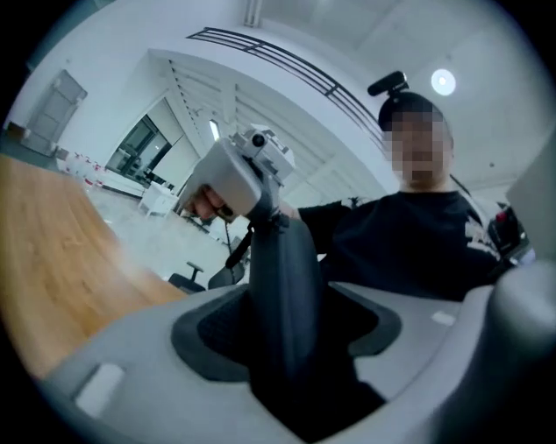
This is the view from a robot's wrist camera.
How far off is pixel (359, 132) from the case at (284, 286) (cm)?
188.8 centimeters

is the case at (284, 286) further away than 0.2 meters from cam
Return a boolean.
false

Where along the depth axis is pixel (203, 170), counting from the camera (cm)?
9.1 centimeters

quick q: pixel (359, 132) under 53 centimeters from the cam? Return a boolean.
false

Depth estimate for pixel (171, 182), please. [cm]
366.9 centimeters

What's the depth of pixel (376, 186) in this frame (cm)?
147.8 centimeters

